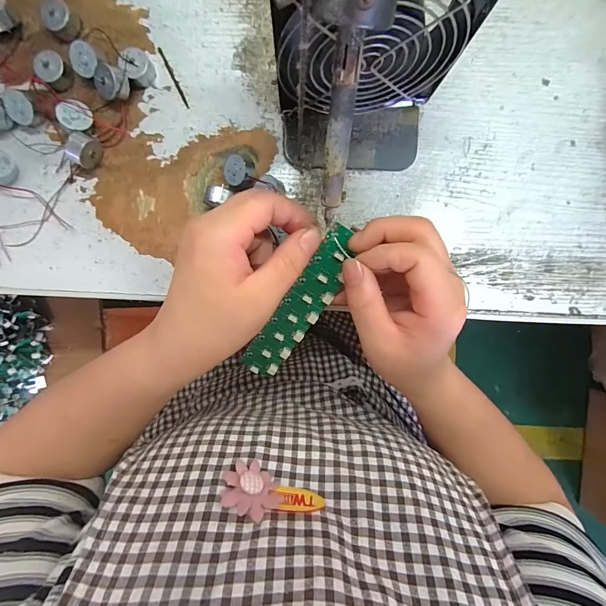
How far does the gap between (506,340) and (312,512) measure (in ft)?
3.186

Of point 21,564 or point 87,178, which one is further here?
point 87,178

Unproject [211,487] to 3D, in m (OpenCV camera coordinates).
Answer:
(-0.057, 0.114, 0.199)

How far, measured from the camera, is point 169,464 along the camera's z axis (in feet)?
0.697

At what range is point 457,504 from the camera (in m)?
0.217

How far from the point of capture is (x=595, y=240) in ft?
0.904

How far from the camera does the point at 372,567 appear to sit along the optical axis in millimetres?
181

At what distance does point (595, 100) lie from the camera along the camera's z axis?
0.269 m

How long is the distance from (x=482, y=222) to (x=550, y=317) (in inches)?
4.04

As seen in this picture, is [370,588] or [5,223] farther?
[5,223]

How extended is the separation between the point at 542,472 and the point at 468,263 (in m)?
0.197

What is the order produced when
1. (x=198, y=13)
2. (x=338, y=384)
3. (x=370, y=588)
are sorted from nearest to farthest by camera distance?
(x=370, y=588), (x=198, y=13), (x=338, y=384)

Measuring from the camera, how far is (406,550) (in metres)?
0.189

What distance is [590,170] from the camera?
273 millimetres

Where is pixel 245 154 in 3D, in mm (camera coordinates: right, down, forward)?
(-48, -125, 271)

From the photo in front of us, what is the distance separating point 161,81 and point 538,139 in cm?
31.8

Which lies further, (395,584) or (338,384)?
(338,384)

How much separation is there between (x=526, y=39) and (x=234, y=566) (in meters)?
0.432

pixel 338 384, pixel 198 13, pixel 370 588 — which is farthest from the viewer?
pixel 338 384

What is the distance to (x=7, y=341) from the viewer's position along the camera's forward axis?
1.407 feet

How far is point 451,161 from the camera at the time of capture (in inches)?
10.72

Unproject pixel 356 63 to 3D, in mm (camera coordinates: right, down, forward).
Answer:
(23, -104, 141)

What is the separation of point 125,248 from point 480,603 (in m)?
0.334
